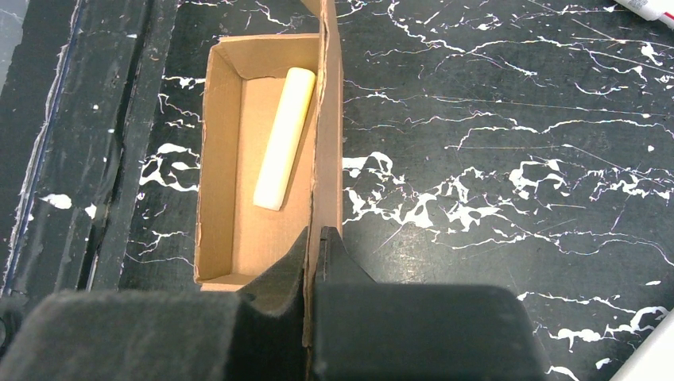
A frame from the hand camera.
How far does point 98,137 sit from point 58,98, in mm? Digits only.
59
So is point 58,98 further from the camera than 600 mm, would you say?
no
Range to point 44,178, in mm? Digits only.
309
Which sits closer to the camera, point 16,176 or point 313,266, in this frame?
point 313,266
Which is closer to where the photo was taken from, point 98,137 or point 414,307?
point 414,307
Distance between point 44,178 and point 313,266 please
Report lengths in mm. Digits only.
332
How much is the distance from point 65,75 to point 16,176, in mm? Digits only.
104
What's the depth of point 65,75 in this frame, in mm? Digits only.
325
